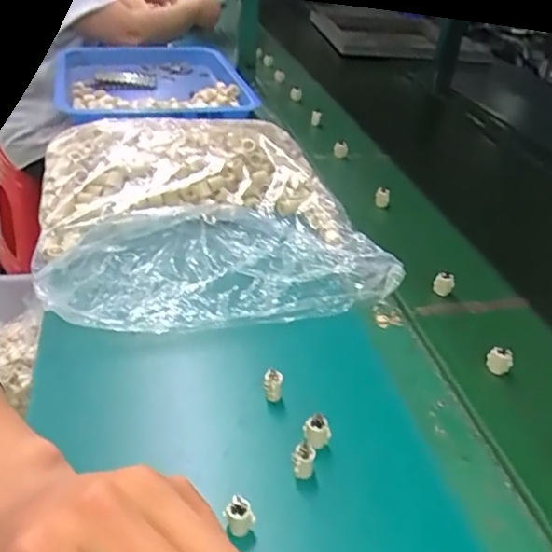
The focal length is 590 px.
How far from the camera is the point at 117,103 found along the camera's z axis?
3.255 ft

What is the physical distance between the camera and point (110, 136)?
31.01 inches

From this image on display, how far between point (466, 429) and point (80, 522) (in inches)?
14.17

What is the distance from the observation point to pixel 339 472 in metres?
0.44

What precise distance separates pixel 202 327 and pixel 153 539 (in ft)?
1.22

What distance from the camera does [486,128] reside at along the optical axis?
1.15 m

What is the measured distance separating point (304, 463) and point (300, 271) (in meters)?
0.27

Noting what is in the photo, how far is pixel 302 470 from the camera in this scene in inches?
16.34

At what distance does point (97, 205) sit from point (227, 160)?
190mm

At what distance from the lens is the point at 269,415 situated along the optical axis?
0.49 m

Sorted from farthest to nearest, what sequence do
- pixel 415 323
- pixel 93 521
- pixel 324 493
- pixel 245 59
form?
pixel 245 59, pixel 415 323, pixel 324 493, pixel 93 521

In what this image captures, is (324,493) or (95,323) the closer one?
(324,493)

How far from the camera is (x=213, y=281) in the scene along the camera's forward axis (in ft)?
2.02

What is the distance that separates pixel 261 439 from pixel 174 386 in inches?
4.18

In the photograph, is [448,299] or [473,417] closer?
[473,417]

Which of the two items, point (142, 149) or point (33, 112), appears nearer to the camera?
point (142, 149)

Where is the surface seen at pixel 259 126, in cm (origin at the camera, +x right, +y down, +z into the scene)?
(-2.4, -22.2, 87.5)

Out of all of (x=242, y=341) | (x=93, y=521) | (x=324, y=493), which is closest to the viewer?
(x=93, y=521)

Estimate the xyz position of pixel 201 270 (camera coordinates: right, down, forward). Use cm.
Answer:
(-7.9, -0.5, 63.3)

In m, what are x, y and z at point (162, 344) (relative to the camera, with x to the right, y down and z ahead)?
(-0.107, 0.065, 0.559)

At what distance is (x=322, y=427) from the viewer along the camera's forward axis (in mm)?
436

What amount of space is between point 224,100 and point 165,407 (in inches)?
26.63

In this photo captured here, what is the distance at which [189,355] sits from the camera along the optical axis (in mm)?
549
